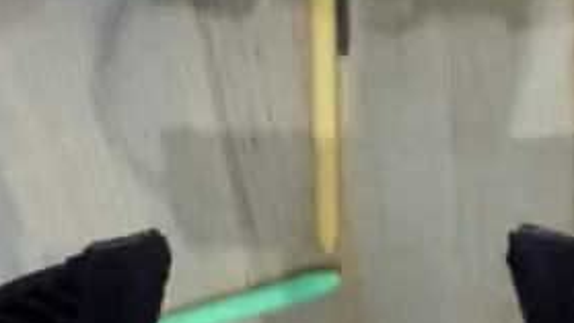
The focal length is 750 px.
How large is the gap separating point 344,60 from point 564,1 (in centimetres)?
8.2

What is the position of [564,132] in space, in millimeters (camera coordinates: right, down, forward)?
(107, -11, 285)

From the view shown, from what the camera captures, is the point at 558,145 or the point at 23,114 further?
the point at 23,114

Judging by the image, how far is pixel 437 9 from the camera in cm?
27.4

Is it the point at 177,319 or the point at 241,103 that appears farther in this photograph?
the point at 177,319

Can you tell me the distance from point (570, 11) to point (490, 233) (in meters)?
0.093

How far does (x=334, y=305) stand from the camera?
32.7 centimetres

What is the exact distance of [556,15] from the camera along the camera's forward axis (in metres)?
0.269

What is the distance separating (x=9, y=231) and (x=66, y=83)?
0.247 feet

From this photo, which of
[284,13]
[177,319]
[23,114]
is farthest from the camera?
[177,319]

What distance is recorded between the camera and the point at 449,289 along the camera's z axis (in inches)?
12.48

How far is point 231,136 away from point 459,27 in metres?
0.098

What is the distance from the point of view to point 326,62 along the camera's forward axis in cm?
27.9

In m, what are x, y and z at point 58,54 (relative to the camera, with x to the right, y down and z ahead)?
(-0.087, -0.041, 0.297)

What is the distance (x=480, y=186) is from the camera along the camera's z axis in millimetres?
298

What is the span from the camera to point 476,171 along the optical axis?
296 mm

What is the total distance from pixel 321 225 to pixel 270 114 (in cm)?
5.0

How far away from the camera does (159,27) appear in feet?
0.947

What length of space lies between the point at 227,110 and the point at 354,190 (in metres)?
0.060

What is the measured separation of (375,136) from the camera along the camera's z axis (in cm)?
29.5

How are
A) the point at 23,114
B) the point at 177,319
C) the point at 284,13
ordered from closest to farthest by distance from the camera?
1. the point at 284,13
2. the point at 23,114
3. the point at 177,319

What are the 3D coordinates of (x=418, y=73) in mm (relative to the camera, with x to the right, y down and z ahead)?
(50, -33, 283)

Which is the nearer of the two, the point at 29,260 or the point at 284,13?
the point at 284,13
